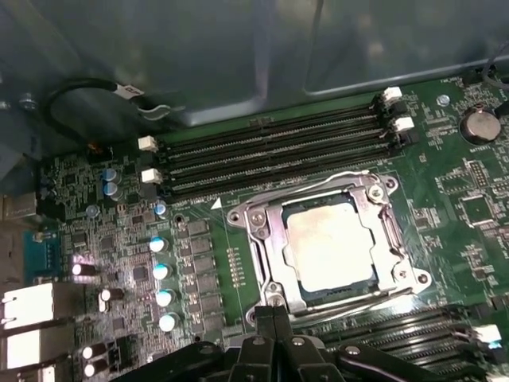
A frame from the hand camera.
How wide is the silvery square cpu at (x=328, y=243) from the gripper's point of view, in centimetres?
4.9
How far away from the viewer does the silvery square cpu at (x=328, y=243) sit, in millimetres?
171
